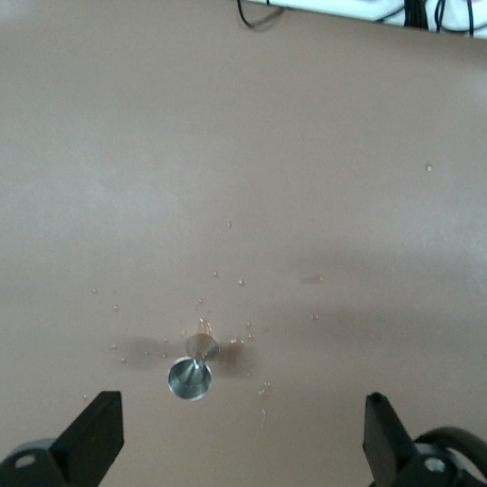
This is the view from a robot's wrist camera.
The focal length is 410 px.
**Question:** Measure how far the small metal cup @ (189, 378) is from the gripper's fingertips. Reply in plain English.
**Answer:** Estimated at 30.9 centimetres.

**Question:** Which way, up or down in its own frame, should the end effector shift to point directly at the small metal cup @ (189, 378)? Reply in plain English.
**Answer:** Move down.

